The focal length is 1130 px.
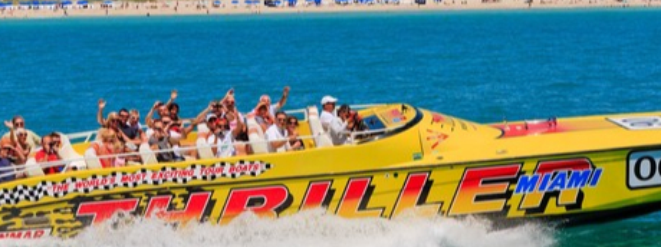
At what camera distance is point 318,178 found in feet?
40.8

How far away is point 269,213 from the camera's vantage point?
493 inches

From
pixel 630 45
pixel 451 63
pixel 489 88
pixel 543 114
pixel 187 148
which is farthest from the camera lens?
pixel 630 45

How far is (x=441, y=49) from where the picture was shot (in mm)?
62392

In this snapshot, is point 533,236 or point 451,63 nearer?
point 533,236

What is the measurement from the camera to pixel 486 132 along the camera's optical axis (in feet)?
44.1

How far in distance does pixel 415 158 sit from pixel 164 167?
2772mm

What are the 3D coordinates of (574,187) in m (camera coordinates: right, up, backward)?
(2.79, -0.73, -12.91)

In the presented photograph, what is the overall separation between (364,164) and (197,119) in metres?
2.76

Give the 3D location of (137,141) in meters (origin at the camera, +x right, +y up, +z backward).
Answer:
(-2.26, -0.21, -13.26)

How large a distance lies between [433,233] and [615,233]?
2.91 m

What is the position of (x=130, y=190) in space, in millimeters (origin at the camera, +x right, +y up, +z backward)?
(-2180, -726, -12350)

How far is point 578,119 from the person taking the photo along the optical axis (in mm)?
14575

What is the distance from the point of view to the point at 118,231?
12.4 m

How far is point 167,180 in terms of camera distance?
12.4m

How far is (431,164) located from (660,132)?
2.82 meters

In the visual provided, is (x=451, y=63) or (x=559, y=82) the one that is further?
(x=451, y=63)

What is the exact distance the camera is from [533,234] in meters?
13.3

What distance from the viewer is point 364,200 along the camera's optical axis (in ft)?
41.3

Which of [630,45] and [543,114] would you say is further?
[630,45]

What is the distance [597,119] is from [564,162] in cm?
196

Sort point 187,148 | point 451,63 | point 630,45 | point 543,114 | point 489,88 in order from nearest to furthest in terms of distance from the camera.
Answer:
point 187,148
point 543,114
point 489,88
point 451,63
point 630,45

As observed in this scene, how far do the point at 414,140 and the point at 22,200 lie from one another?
4.35 metres
